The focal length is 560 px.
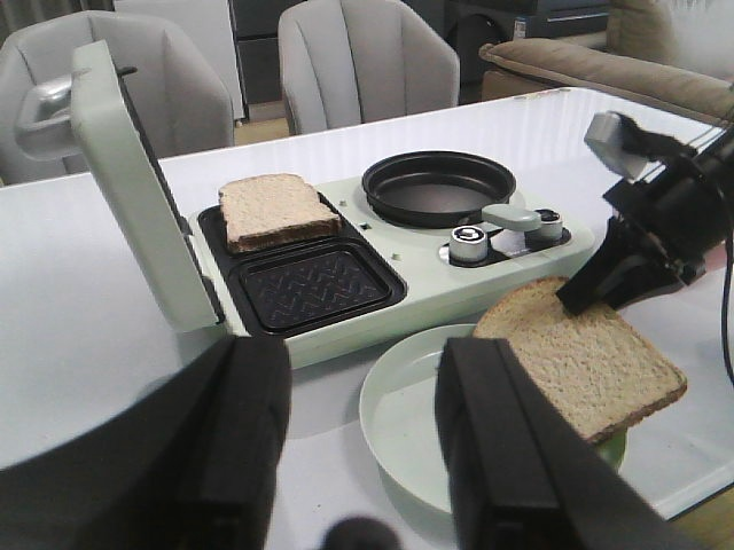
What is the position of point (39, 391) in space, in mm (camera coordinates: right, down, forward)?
(-266, 115, 460)

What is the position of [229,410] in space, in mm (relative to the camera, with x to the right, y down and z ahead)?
(-23, 26, 93)

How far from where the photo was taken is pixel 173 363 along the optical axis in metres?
0.480

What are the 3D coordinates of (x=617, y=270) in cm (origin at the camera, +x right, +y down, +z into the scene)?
(17.5, 1.5, 39.8)

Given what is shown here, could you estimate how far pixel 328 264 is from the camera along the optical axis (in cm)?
50.3

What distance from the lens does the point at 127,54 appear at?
3.971 ft

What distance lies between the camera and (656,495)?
36.0 centimetres

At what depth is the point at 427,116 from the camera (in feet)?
3.422

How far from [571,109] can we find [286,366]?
3.458ft

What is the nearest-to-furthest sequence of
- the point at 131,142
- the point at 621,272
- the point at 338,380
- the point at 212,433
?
the point at 212,433, the point at 131,142, the point at 621,272, the point at 338,380

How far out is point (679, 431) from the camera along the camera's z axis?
40.3 cm

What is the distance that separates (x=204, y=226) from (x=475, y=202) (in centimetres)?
28.3

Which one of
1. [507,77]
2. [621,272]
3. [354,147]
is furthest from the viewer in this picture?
[507,77]

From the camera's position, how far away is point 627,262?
0.394m

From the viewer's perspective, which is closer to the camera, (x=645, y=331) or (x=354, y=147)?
(x=645, y=331)

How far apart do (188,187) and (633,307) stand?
0.585 metres

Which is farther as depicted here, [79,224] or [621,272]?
[79,224]

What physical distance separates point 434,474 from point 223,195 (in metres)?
0.356

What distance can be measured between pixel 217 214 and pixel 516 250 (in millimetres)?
299

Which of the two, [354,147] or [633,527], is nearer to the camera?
[633,527]

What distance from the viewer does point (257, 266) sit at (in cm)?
49.8

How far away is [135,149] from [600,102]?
3.219 ft

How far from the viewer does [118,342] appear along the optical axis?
0.509 metres
